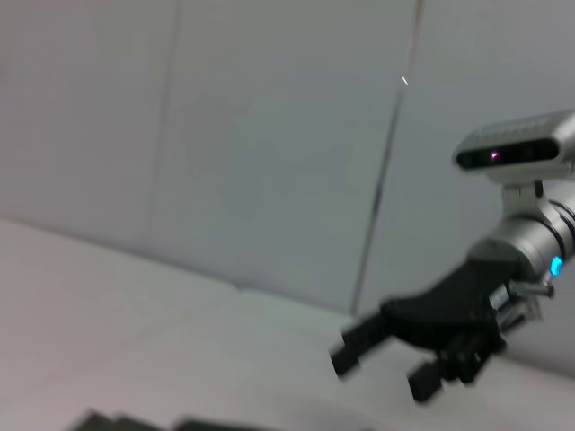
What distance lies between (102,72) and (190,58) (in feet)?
0.546

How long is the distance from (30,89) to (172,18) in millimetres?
304

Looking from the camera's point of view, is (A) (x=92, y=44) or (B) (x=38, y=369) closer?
(B) (x=38, y=369)

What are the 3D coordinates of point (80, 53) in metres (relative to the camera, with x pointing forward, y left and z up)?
(0.919, 0.334, 0.275)

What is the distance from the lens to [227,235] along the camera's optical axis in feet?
2.773

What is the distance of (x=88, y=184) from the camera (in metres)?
0.937

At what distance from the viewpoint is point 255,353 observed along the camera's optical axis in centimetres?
61.9

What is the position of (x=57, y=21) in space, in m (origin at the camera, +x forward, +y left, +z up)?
(0.930, 0.376, 0.333)

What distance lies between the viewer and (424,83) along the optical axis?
71.8 centimetres

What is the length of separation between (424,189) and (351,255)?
13.6 centimetres

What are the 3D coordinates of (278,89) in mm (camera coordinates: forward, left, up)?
(794, 4, 187)

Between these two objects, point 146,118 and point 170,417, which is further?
point 146,118

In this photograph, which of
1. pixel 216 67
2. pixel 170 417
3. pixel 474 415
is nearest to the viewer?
pixel 170 417

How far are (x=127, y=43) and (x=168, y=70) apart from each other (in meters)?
0.089

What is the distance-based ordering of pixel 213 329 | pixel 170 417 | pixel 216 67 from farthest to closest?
pixel 216 67, pixel 213 329, pixel 170 417

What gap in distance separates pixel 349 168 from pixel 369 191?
44 mm

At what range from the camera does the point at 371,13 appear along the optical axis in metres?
0.739

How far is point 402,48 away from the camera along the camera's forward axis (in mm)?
727

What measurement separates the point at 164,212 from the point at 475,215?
47.2cm

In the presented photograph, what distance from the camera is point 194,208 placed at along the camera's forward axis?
86.4 cm

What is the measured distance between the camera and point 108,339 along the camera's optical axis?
596 mm

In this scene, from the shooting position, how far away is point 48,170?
96.5 centimetres

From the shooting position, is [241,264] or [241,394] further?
[241,264]
